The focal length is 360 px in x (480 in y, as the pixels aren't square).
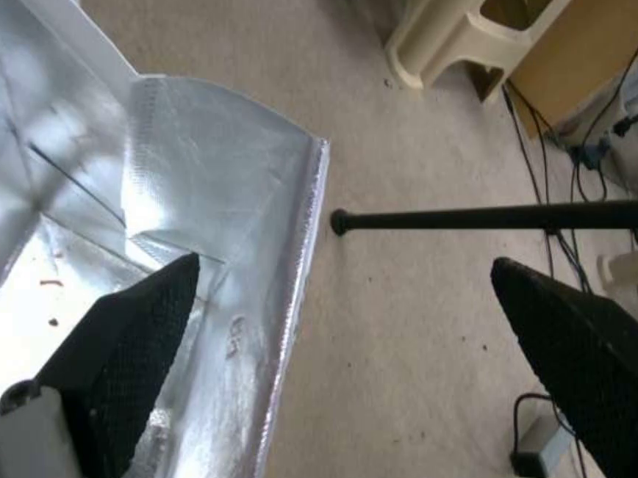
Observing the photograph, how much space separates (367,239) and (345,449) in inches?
8.90

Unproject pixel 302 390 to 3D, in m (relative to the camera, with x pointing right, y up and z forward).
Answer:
(-0.021, -0.135, 0.419)

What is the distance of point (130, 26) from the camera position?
46.3cm

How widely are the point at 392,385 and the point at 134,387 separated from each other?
1.496ft

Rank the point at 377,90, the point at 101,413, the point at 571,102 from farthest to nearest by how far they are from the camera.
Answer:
1. the point at 571,102
2. the point at 377,90
3. the point at 101,413

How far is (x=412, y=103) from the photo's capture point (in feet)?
2.282

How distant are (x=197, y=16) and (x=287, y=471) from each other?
0.471 metres

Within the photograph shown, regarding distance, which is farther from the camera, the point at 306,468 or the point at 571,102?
the point at 571,102

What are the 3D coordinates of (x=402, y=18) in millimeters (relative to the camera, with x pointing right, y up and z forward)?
(175, 349, 761)

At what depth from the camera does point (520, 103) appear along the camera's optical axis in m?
1.022

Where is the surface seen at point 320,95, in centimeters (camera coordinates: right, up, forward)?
(0.0, 17.3, 57.9)

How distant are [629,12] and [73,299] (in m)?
1.177

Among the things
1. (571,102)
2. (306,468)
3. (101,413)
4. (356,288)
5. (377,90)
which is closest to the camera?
(101,413)

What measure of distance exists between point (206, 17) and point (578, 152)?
1172mm

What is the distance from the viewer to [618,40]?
33.98 inches

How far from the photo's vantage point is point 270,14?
582 millimetres

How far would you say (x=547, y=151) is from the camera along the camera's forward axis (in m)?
1.040

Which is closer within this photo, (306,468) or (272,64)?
(306,468)

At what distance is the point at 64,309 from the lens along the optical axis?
33.3 centimetres

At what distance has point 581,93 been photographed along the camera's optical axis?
95.6cm

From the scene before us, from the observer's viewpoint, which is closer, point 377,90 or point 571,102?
point 377,90

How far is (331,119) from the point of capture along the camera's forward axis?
1.888ft

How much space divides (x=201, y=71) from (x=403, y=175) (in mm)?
345
